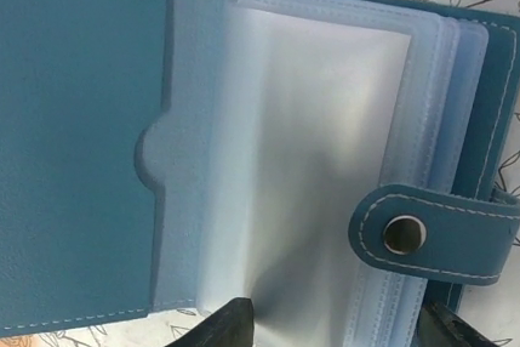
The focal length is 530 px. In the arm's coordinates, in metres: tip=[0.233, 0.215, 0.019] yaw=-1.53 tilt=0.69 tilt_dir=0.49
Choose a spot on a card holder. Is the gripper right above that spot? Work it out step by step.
Card holder: at (58, 92)
Spot straight below the gripper: (334, 311)
Gap right in the picture ≈ -0.058 m
Gap up in the picture ≈ 0.060 m
Picture right, in the arm's axes = (cos(yaw), sin(yaw)) = (cos(-1.53), sin(-1.53)) = (0.041, -0.999)
Picture up, in the arm's axes = (-sin(yaw), cos(yaw)) = (0.999, 0.041)
Move = gap right × picture right + gap up × picture up = -0.058 × (0.041, -0.999) + 0.060 × (0.999, 0.041) = (0.058, 0.060) m
Target = tip + move = (0.233, 0.215) + (0.058, 0.060) = (0.291, 0.275) m
Length of the move = √(0.058² + 0.060²) = 0.083 m
Lined up (within 0.02 m)? 0.083 ≥ 0.02, so no
